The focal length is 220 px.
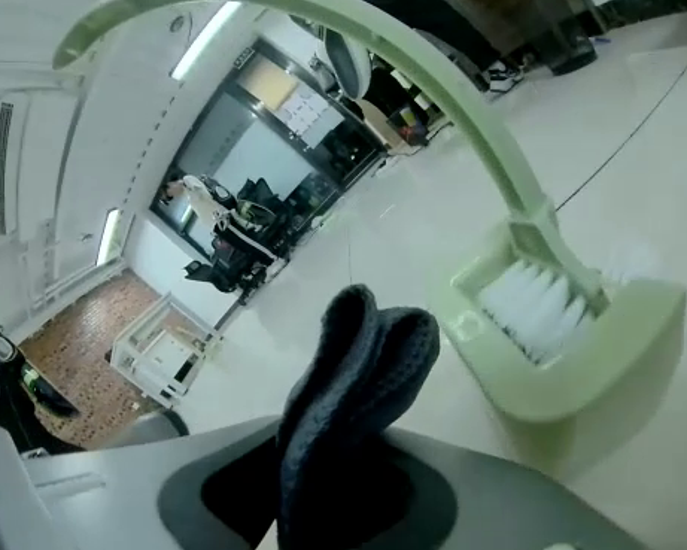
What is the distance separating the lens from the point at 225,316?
12.767 feet

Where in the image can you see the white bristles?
(558, 301)

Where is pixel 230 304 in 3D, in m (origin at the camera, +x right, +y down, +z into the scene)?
(-2.080, 0.514, 3.798)

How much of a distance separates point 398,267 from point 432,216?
0.14m

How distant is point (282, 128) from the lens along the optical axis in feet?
9.65

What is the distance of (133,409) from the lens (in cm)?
207.4

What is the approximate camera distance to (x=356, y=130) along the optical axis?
294.0 cm

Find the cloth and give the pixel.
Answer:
(350, 380)

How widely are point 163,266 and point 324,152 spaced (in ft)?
11.34

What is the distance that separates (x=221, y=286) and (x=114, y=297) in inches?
99.94

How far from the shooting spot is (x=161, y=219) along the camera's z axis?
11.055 feet

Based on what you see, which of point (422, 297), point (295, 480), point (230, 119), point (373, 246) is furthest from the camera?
point (230, 119)

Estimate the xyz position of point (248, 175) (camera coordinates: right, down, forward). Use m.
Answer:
(-1.438, -1.595, 3.238)

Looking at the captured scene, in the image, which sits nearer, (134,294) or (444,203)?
(444,203)

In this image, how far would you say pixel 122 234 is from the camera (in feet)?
10.21

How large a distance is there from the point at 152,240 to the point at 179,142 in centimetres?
179.1

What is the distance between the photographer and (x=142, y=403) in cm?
222.7

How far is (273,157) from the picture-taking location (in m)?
3.13

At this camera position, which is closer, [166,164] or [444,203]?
[444,203]
